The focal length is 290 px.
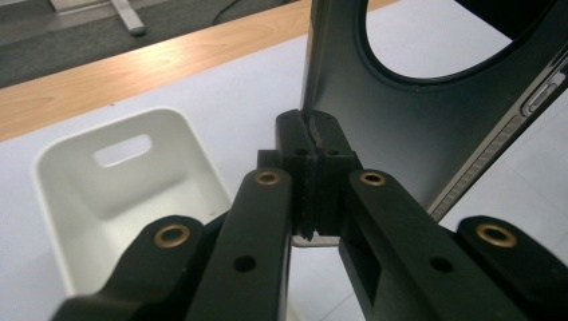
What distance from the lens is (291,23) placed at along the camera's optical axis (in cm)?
47.1

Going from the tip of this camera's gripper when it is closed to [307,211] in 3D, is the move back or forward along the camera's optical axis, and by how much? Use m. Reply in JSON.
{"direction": "back", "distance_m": 0.017}

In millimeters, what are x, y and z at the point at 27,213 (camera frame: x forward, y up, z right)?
(250, -46, -222)

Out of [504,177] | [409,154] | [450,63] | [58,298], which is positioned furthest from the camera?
[450,63]

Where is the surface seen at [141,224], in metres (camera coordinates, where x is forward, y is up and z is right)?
(0.244, -0.053, -0.121)

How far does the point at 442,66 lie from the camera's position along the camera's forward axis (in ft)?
1.414

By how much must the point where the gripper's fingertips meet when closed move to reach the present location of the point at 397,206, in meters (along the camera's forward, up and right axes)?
(-0.040, -0.015, 0.022)

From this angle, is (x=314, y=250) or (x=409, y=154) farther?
(x=314, y=250)

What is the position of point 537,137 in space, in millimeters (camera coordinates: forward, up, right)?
(380, 31, 335)

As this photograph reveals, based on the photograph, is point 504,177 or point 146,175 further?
point 504,177

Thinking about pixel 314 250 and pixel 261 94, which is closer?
pixel 314 250

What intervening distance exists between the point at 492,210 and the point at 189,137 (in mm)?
319

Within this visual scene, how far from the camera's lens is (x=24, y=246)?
0.775 ft

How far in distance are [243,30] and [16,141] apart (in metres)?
0.315

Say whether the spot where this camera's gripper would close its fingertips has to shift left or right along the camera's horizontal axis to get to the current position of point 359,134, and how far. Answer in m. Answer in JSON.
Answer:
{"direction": "right", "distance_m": 0.033}

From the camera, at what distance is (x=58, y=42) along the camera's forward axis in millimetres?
1232

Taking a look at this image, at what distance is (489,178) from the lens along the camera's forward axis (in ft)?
1.097

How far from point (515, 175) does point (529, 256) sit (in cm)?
36.3

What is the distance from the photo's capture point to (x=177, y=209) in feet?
0.845

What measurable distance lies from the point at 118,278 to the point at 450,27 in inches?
23.31

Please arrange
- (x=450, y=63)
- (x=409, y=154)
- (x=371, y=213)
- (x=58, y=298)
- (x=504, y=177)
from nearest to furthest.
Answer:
(x=371, y=213) < (x=409, y=154) < (x=58, y=298) < (x=504, y=177) < (x=450, y=63)

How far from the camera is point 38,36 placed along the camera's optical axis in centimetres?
123.0

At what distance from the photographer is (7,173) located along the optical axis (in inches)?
10.45

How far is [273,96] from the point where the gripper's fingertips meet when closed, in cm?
25.7

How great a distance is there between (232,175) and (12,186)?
0.195 m

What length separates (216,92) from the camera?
34.5 cm

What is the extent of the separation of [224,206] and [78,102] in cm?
25.7
